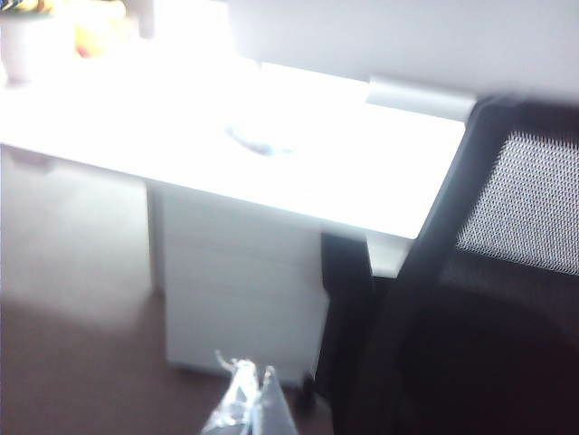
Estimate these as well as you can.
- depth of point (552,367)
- Approximately 20.5 in
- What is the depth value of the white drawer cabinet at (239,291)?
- Approximately 37.3 in
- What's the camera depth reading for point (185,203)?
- Approximately 32.9 in
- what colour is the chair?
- black
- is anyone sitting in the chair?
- no, the chair is empty.
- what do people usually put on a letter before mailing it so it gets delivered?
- a postage stamp
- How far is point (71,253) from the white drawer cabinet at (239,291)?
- Approximately 32.3 in
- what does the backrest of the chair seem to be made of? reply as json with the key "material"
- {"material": "mesh"}
